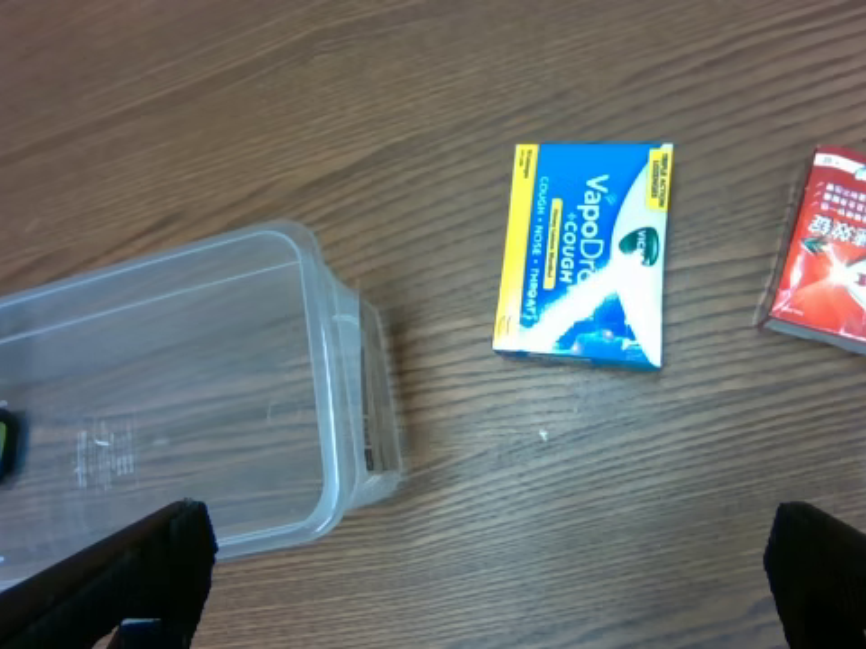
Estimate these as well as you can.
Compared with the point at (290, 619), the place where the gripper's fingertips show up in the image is higher.
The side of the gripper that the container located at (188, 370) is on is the left.
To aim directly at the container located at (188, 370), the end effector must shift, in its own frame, down.
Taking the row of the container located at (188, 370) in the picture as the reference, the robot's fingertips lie below it.
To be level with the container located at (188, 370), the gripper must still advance 24.1 centimetres.
